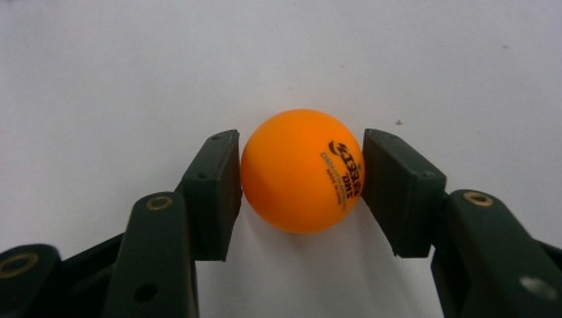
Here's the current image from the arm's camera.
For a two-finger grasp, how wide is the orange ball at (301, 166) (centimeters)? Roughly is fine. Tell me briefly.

The width across the orange ball at (301, 166) works out to 4 cm.

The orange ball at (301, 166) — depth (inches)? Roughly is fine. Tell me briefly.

The z-distance from the camera to the orange ball at (301, 166) is 3 in.

